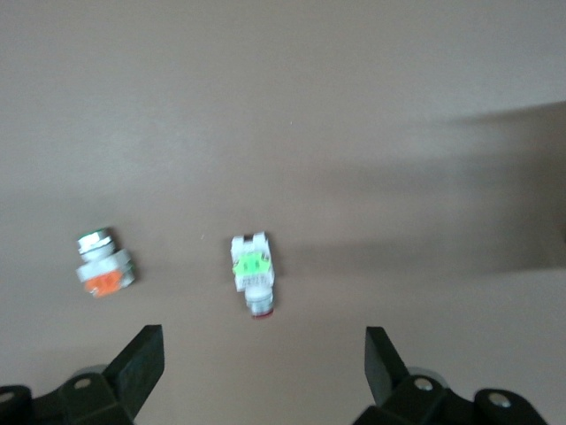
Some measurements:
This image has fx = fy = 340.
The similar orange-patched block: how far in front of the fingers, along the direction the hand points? roughly 6.6 in
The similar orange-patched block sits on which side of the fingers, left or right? left
